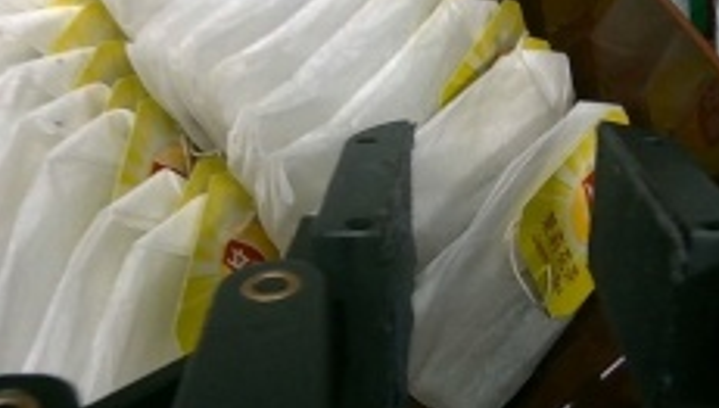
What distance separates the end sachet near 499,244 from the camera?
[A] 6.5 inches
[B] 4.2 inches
B
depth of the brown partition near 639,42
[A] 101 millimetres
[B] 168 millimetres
A
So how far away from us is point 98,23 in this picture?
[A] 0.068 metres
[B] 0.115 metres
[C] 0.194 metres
B
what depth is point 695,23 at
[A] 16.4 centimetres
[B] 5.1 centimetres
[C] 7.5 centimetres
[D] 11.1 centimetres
D
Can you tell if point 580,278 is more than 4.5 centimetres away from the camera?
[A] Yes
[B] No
A
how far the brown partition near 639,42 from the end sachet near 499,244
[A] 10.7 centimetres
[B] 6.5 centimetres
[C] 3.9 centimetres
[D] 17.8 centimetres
C
